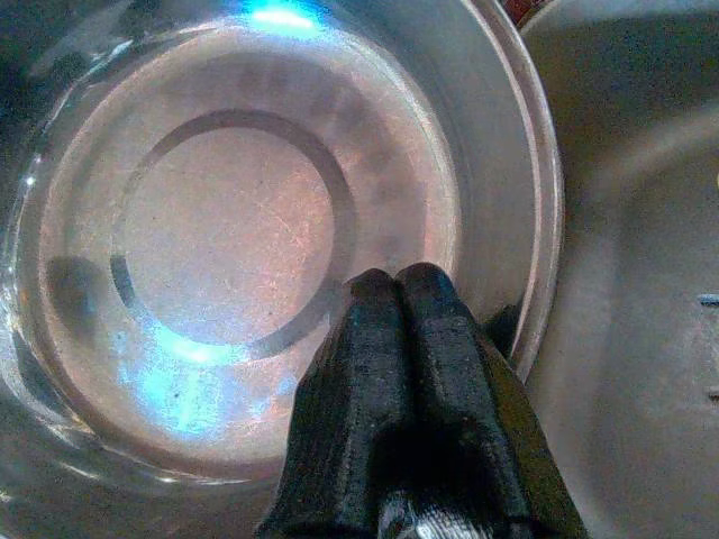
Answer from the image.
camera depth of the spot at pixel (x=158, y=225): 142 millimetres.
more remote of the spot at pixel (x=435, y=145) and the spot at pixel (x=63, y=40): The spot at pixel (x=63, y=40).
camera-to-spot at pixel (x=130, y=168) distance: 148 millimetres.
